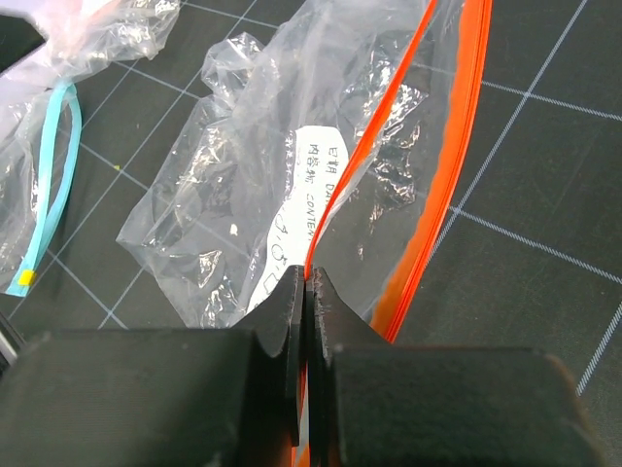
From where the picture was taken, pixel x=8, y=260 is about 0.352 m away.
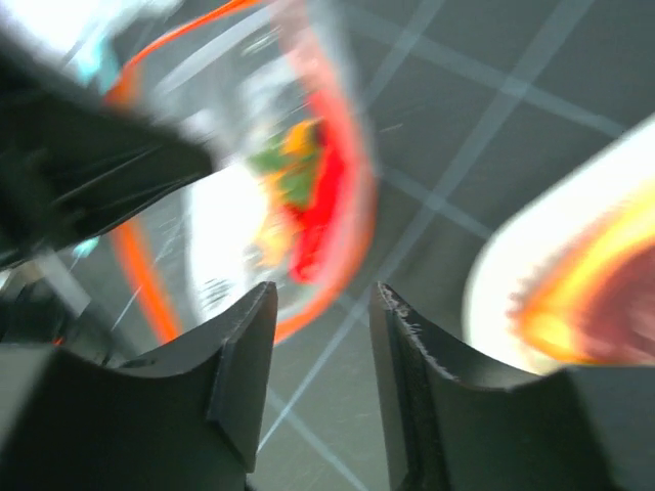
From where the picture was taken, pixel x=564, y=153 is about 0.290 m away.
